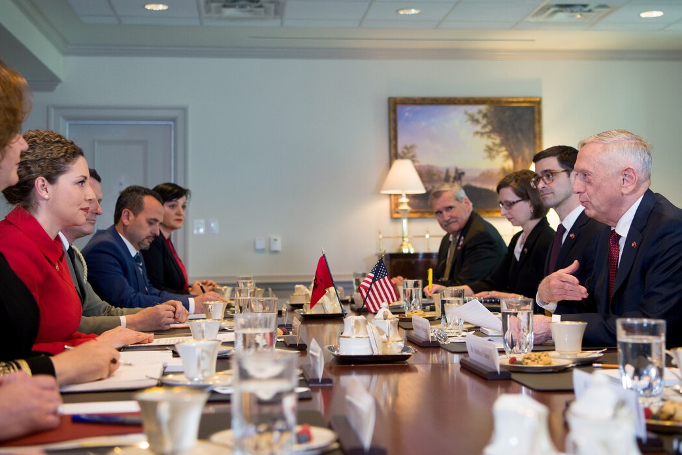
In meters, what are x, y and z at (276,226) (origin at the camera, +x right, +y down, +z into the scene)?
(-0.58, -0.01, 6.48)

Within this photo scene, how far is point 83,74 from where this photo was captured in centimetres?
634

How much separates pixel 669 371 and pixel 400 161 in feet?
16.0

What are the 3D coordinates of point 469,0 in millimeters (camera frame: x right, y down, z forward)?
(933, -1650, 5285)

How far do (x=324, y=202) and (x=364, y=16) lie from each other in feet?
5.61

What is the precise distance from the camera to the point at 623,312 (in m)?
2.30

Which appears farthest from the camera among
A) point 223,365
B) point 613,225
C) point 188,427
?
point 613,225

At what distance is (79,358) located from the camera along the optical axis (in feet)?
4.96

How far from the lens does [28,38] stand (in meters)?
5.30

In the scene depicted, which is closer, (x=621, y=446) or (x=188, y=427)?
(x=621, y=446)

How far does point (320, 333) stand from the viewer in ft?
8.58

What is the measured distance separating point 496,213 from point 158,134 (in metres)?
3.15

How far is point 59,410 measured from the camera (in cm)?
123

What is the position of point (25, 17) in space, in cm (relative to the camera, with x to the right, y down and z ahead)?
(-229, -153, 528)

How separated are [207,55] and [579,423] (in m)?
6.13

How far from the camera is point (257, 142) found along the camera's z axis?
21.3 feet

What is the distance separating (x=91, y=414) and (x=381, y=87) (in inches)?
223

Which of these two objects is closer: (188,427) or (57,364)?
(188,427)

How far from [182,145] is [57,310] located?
4.37 meters

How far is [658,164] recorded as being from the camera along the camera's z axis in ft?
22.7

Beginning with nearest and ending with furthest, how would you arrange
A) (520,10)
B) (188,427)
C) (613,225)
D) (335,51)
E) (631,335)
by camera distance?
(188,427) < (631,335) < (613,225) < (520,10) < (335,51)

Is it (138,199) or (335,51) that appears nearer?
(138,199)

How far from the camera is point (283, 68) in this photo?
6538 millimetres
